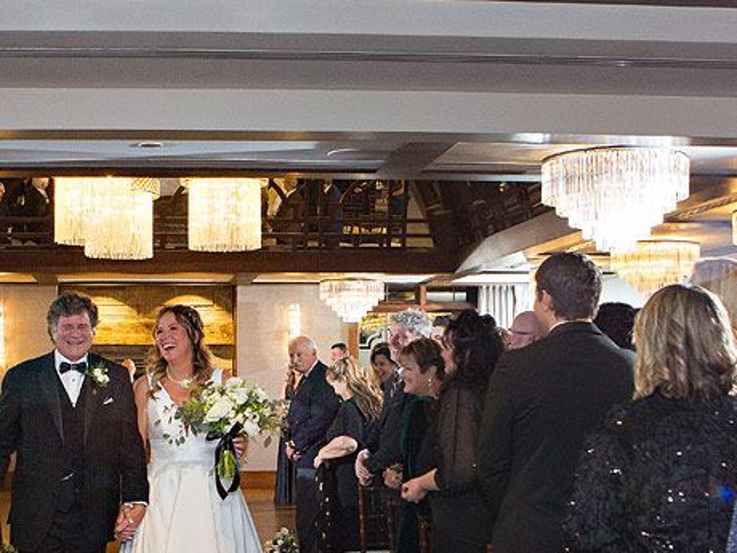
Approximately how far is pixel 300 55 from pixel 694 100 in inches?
89.8

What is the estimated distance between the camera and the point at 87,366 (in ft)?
15.2

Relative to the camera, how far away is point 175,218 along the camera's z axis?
14.7 m

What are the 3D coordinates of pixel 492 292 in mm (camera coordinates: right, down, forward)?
(1891, 289, 17208)

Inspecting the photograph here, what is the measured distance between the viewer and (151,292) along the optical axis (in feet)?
52.8

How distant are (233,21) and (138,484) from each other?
85.7 inches

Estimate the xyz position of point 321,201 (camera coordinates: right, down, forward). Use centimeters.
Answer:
(-69, -100, 1448)

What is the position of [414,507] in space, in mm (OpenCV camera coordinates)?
(216, 1152, 5241)

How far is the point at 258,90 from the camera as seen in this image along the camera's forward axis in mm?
5640

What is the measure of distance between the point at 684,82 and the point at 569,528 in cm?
380

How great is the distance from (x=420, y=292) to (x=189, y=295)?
146 inches

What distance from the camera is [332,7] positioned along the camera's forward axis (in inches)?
197

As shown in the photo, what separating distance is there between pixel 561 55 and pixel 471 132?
2.14 ft

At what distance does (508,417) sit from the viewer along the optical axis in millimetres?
3550

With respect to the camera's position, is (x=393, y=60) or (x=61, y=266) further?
(x=61, y=266)

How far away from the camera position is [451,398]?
14.1 feet

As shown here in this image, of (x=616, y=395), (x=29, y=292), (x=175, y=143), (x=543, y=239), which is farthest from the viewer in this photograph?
(x=29, y=292)

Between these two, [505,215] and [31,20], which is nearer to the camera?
[31,20]

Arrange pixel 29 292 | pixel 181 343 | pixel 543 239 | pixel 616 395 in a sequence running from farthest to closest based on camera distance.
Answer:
pixel 29 292 > pixel 543 239 > pixel 181 343 > pixel 616 395

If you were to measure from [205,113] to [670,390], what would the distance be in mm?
3406

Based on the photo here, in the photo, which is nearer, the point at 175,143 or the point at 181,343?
the point at 181,343

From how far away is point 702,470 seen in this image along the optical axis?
2719mm

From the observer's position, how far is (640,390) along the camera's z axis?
2892mm
